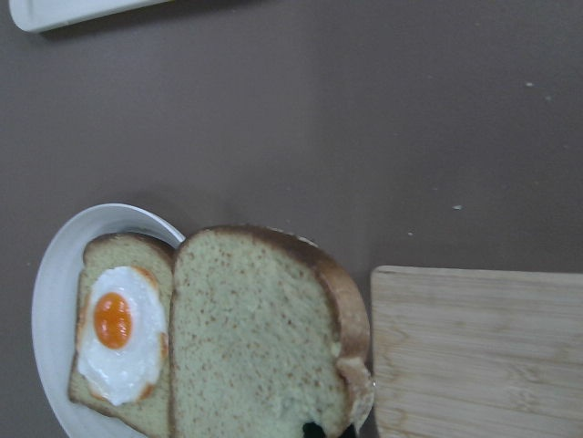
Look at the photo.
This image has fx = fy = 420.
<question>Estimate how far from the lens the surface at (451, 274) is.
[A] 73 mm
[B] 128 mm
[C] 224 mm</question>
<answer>[C] 224 mm</answer>
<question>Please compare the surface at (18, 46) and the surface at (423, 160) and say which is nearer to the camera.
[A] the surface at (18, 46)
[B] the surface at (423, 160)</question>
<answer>[B] the surface at (423, 160)</answer>
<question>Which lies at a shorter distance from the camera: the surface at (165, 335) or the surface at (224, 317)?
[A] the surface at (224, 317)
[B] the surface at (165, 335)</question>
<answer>[A] the surface at (224, 317)</answer>
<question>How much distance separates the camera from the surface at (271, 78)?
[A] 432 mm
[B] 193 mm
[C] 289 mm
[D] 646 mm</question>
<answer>[C] 289 mm</answer>
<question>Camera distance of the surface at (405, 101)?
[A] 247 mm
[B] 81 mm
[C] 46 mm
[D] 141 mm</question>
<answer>[A] 247 mm</answer>
